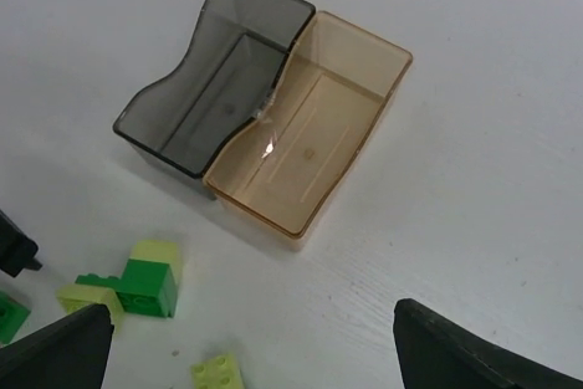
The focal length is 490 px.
Distance, please: fingertips to the dark grey box at (215, 97). Report lengths in cm. Round it.
=> 31cm
